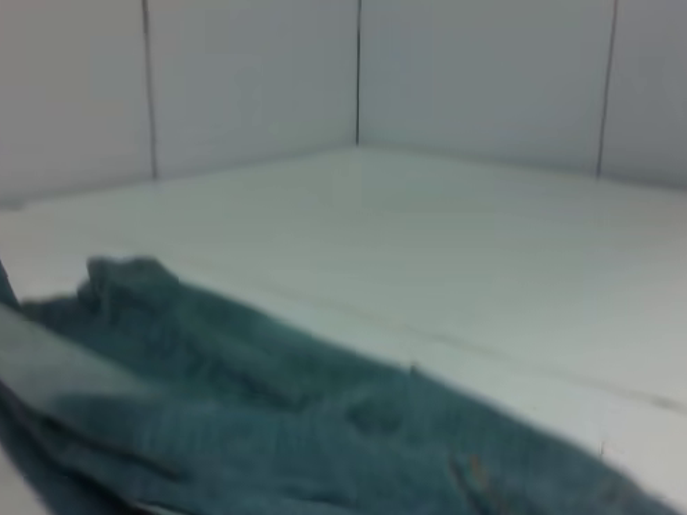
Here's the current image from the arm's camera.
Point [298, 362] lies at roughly 43.7 centimetres from the camera.
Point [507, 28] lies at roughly 108.1 centimetres from the camera.
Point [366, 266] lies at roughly 69.3 centimetres from the camera.
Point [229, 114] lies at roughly 108.2 centimetres from the camera.
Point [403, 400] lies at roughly 39.2 centimetres from the camera.
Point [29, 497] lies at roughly 35.6 centimetres from the camera.
